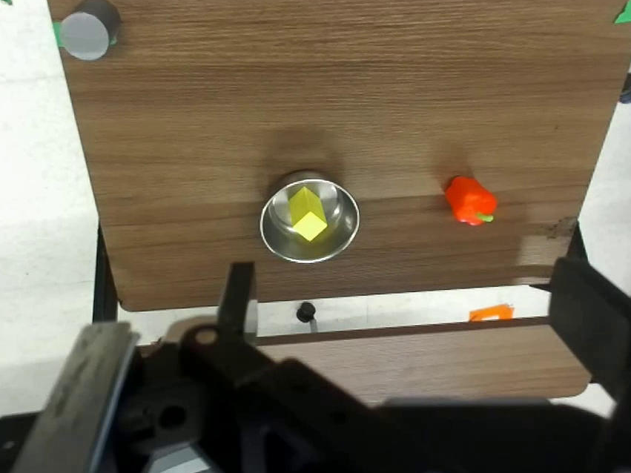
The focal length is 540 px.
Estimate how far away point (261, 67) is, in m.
0.589
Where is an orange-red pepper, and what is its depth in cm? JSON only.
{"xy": [469, 199], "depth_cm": 64.8}
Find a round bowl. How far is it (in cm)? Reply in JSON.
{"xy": [309, 255], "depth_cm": 71.0}
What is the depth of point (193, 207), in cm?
68.1
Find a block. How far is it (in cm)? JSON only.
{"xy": [309, 215], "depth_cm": 64.9}
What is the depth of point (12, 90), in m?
1.319
